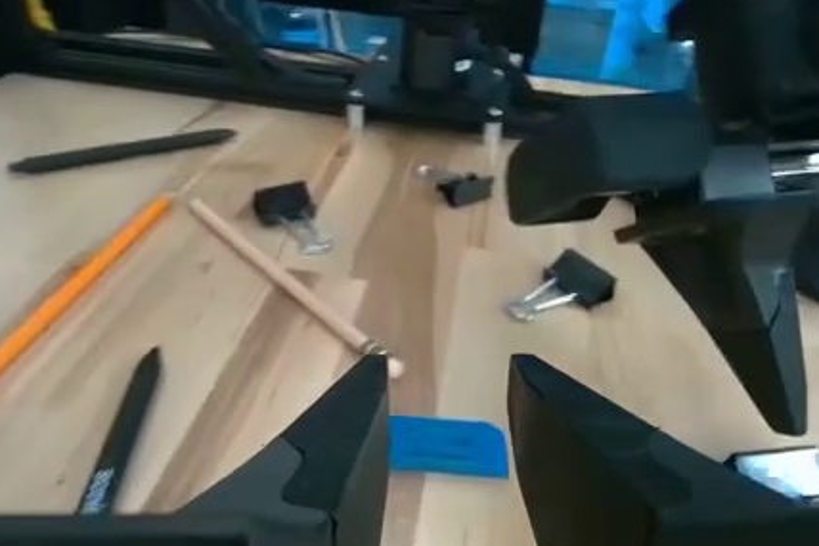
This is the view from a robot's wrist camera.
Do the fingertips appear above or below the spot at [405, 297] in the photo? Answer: Below.
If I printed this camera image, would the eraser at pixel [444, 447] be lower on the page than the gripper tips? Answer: Yes.
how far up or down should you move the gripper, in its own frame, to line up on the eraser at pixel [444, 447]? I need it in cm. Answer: Down 8.1 cm.
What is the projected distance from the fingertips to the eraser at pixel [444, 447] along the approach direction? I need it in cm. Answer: Approx. 8.9 cm.
